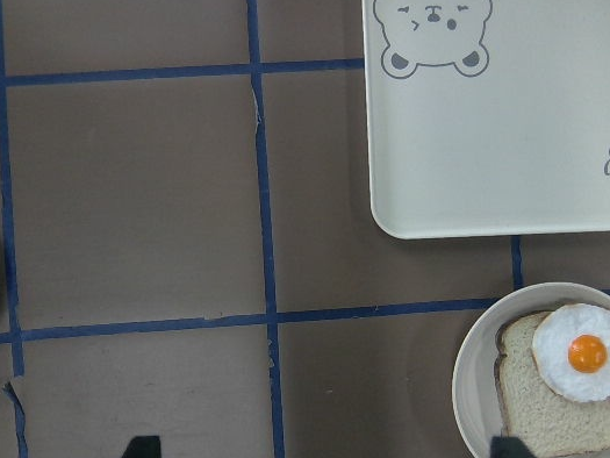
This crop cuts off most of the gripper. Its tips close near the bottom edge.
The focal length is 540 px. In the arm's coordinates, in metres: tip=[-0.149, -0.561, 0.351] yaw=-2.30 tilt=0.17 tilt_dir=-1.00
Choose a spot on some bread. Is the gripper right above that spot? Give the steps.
Bread: at (557, 426)
Spot straight below the gripper: (280, 334)
Offset right in the picture ≈ 0.257 m
Offset up in the picture ≈ -0.090 m
Picture right, in the arm's axes = (cos(yaw), sin(yaw)) = (cos(-2.30), sin(-2.30)) = (-0.666, -0.746)
Picture up, in the arm's axes = (-sin(yaw), cos(yaw)) = (0.746, -0.666)
Move = offset right * picture right + offset up * picture up = 0.257 * (-0.666, -0.746) + (-0.090) * (0.746, -0.666) = (-0.238, -0.132) m
New position = tip + move = (-0.149, -0.561) + (-0.238, -0.132) = (-0.387, -0.693) m
Length of the move = sqrt((-0.238)^2 + (-0.132)^2) = 0.272 m
Lined up (within 0.02 m)? 0.272 >= 0.02, so no
